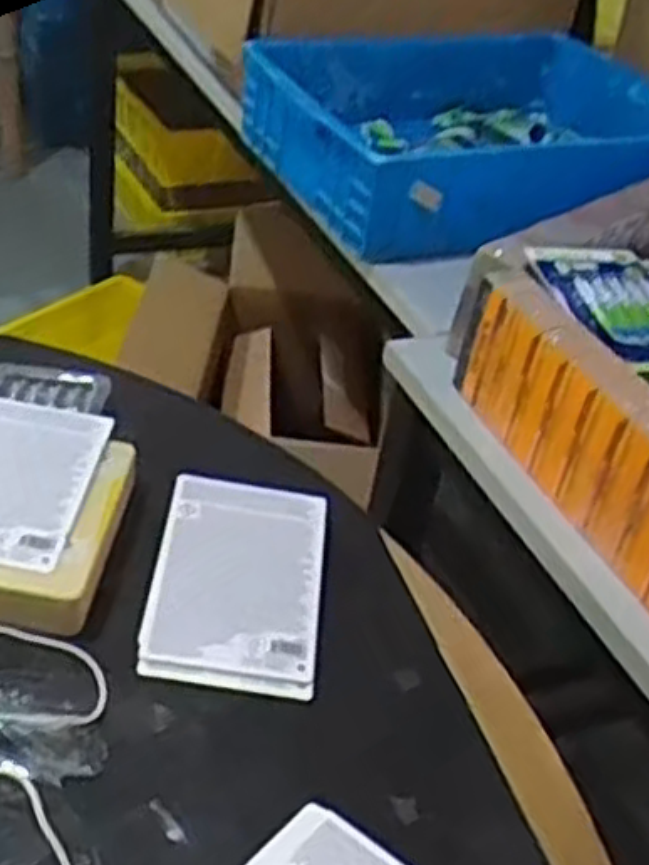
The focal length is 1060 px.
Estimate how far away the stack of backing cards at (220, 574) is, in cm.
75.4
